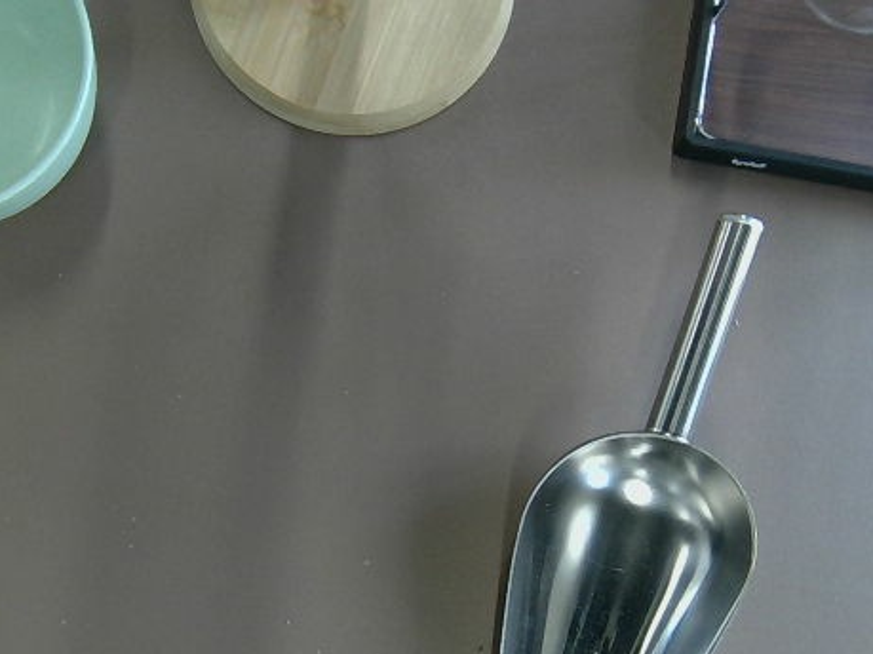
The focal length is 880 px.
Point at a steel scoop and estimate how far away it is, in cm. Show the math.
Pixel: (636, 540)
Opposite edges: (576, 451), (754, 532)
Apparent size = √((754 - 576)² + (532 - 451)²) = 196 px
Actual size ≈ 8.0 cm
Depth = focal length × actual size / apparent size = 880 × 8.0 / 196 = 35.9 cm
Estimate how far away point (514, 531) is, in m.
0.40
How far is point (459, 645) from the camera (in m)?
0.40
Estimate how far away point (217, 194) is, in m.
0.41
